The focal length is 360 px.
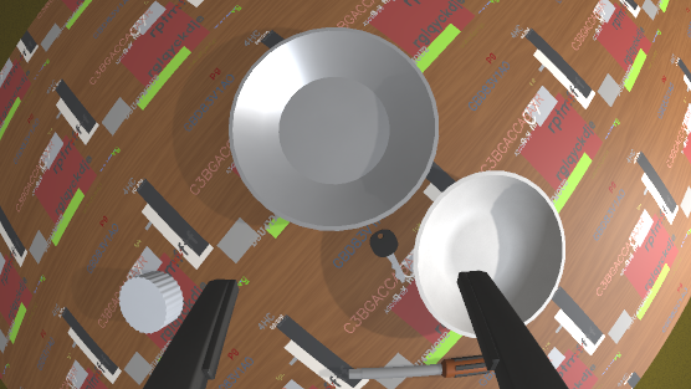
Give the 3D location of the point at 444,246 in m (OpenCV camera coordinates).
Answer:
(0.073, 0.038, 0.254)

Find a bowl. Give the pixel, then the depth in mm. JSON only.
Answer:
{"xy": [492, 241], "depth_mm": 254}

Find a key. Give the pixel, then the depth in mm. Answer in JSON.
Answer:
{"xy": [387, 249], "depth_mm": 255}

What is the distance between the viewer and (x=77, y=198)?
26.1cm

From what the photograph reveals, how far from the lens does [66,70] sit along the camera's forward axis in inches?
10.51

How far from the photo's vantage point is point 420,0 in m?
0.266

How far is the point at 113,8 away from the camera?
26.9 centimetres

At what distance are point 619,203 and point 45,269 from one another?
0.551 m

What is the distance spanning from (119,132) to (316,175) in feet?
0.588

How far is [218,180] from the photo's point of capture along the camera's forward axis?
10.28 inches

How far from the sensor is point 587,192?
25.9 cm

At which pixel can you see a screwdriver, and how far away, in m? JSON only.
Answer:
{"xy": [444, 368], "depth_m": 0.241}

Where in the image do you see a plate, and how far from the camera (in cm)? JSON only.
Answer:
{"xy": [333, 128], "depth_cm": 25.8}

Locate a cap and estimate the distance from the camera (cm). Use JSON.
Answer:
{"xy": [151, 301], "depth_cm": 22.8}

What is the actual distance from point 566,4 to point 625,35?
80 mm

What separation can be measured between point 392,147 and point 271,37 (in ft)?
0.433

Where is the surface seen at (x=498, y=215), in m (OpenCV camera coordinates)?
(0.117, 0.016, 0.255)

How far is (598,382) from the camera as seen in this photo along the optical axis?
9.88 inches

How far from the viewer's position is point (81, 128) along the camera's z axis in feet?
0.866
